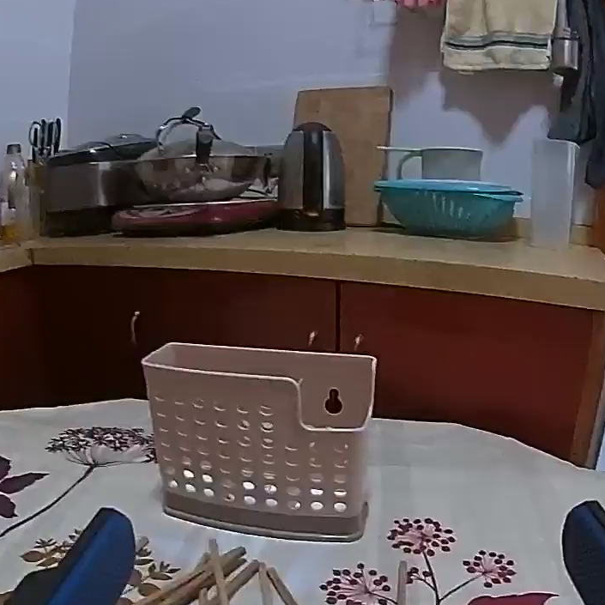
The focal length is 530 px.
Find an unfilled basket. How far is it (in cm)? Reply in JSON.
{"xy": [256, 432], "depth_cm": 40.0}
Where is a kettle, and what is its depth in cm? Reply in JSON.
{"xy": [313, 166], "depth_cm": 100.1}
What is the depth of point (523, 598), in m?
0.355
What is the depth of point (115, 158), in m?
1.106
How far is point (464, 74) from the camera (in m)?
1.086
